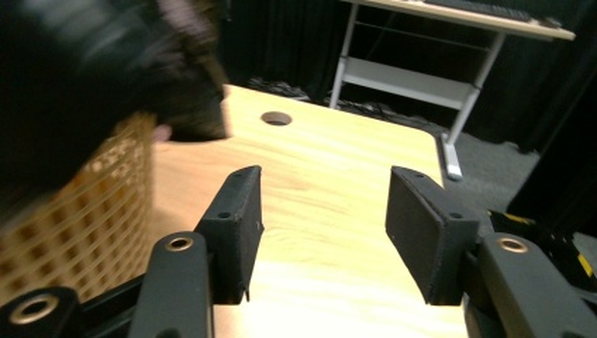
- depth at the surface at column 392, row 79: 172 centimetres
- the surface at column 358, row 248 camera distance: 29 centimetres
- the surface at column 175, row 158 observed depth: 37 centimetres
- estimated depth of the surface at column 541, row 41: 156 centimetres
- the surface at column 445, row 117 depth: 195 centimetres
- the surface at column 227, row 102 z-depth: 51 centimetres
- sensor-to-surface at column 348, row 200 distance: 34 centimetres
